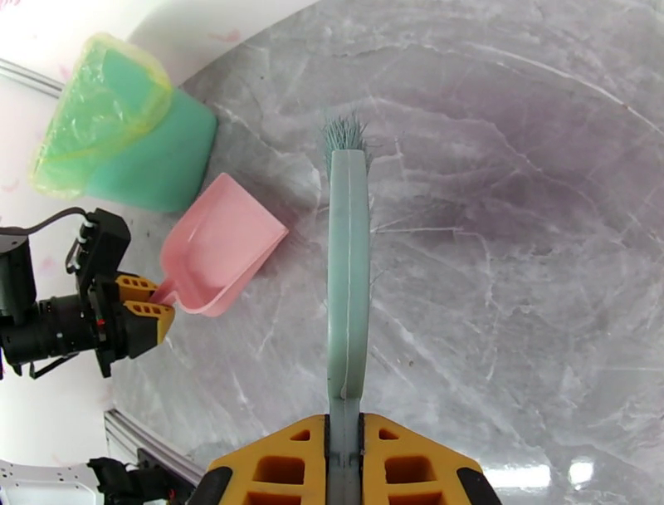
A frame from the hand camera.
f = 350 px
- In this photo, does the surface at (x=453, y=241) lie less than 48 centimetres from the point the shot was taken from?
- yes
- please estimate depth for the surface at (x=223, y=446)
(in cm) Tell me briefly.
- Approximately 38.6 centimetres.
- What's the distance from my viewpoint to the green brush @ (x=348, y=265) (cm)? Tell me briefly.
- Close to 7.9 centimetres.
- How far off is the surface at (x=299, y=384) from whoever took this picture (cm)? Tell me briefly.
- The camera is 34.1 centimetres from the surface at (x=299, y=384).
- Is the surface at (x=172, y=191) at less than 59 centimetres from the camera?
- yes
